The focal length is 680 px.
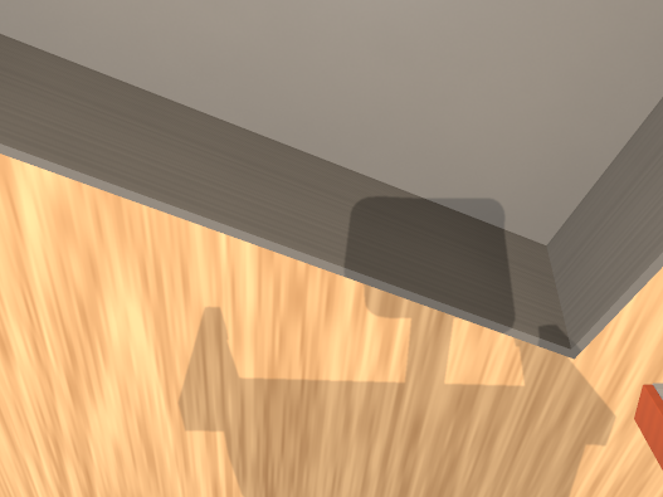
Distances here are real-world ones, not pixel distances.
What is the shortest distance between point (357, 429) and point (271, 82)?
18.0cm

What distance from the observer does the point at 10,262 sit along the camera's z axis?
0.28 meters

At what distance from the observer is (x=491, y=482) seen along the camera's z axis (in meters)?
0.34

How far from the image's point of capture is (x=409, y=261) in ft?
0.67

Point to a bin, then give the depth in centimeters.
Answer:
(376,111), 21.5 centimeters

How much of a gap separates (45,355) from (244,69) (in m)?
0.18

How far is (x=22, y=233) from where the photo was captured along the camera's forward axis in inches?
10.45

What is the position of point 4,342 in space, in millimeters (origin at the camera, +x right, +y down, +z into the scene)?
(-148, 43, 308)

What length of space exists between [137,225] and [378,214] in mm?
98

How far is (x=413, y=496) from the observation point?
1.162 feet

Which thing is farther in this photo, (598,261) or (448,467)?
(448,467)

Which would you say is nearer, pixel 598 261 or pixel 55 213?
pixel 598 261

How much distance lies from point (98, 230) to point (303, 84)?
0.10 meters

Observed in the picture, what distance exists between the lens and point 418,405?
12.11 inches

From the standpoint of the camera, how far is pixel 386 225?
213 mm

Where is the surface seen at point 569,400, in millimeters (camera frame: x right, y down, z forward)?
(105, 67, 296)

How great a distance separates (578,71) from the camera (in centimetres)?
20.0
